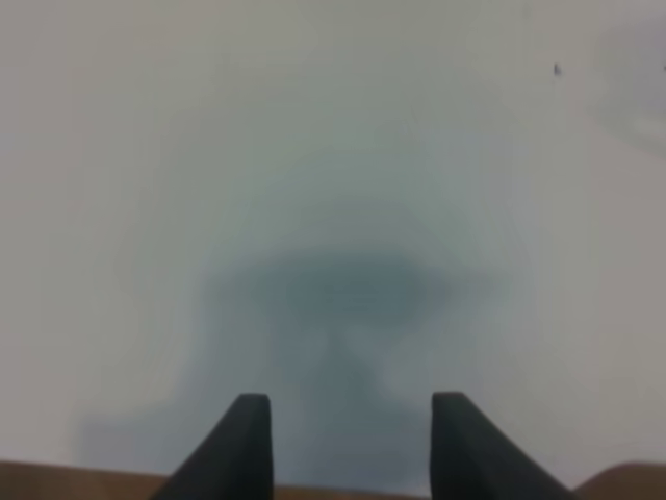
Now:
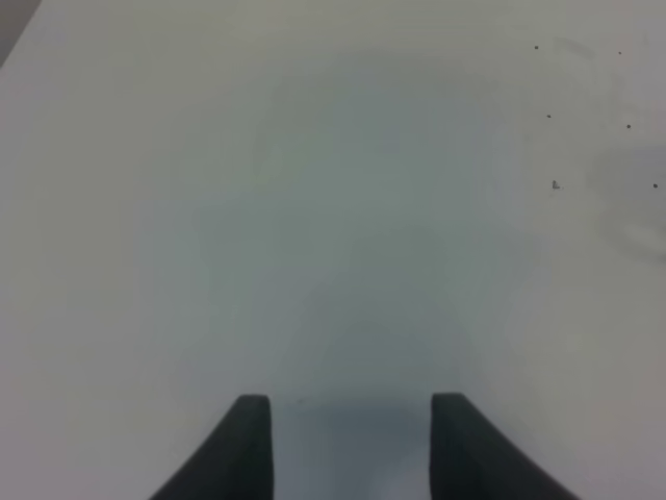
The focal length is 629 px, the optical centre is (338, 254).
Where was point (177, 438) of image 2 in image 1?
[158, 371]
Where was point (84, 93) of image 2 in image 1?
out of view
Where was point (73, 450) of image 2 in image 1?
[49, 389]
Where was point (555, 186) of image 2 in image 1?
[555, 72]
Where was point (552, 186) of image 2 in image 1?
[552, 72]
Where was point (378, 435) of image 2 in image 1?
[368, 359]
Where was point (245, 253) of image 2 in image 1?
[217, 168]
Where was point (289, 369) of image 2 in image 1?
[272, 294]
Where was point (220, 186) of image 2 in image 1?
[184, 92]
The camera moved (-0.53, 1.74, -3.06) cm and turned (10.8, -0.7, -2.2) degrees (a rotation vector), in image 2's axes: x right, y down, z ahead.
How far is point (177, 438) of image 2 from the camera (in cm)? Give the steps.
Same point in image 1: (158, 371)
Lens distortion: small
Without the rotation = (158, 371) rotated by (-10.8, 0.7, 2.2) degrees = (150, 492)
Parallax in y = 492 - 438 = 54 px
Pixels from centre = 492 - 254 = 238 px
Depth = (focal length * move down - pixels from centre * move ahead) / parallax = (629 * 1.74 - 238 * (-3.06)) / 54 = (1094.46 - (-728.28)) / 54 = 1822.74 / 54 = 33.8 cm
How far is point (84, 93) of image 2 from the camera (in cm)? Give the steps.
Same point in image 1: out of view, so can't triangulate
Estimated depth ≈ 44.8 cm
